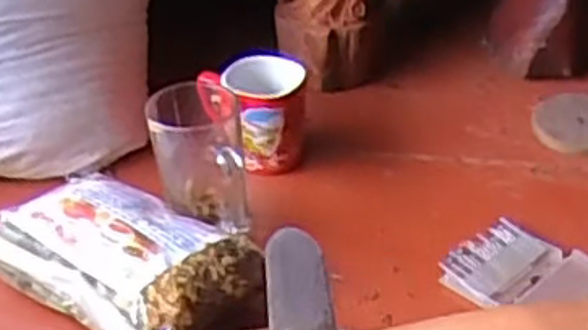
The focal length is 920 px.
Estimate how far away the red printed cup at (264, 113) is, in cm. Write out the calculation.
Edge pixels: (264, 53), (264, 174)
Physical span ≈ 11.6 cm
Apparent span = 174 − 53 = 121 px
Distance = focal length × physical span ÷ apparent span = 920 × 11.6 ÷ 121 = 88.2 cm
